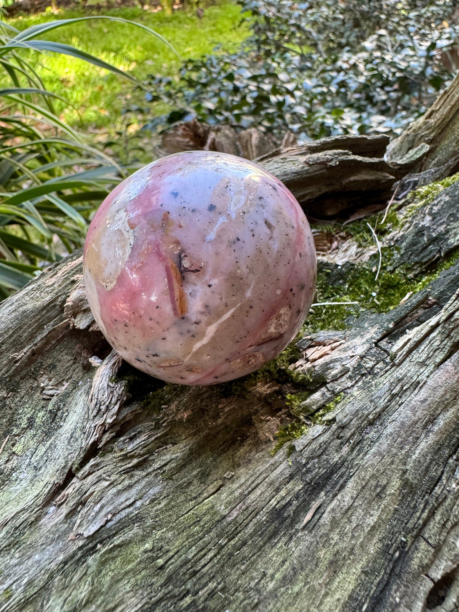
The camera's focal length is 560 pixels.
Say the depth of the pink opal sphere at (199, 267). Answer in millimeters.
148 millimetres.
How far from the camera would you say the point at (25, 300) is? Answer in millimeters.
205 millimetres.
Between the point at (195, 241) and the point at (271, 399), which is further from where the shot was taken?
The point at (271, 399).
